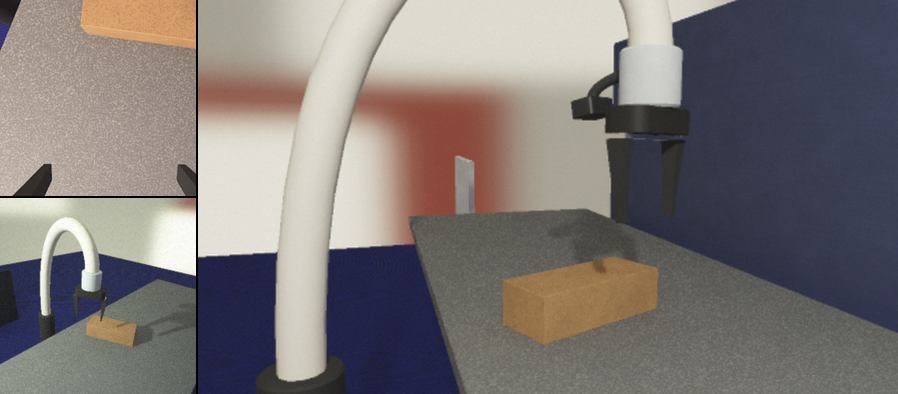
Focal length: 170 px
Query: Tell me the distance between the box seen at x=166, y=22 and the spot at pixel x=154, y=135. Use cm. No need to be exact.
Result: 19
Query: Report the point-to-point distance between the spot at pixel x=26, y=96 and the spot at pixel x=124, y=8. Use cm. No need to be exact.
Result: 22
Query: Compute the norm of the vector from the spot at pixel x=26, y=62 to the spot at pixel x=90, y=80. Use cm. No need to be exact.
Result: 11
Query: Is the spot at pixel x=26, y=62 at a shallower depth than the spot at pixel x=137, y=27? Yes or no?
Result: No.
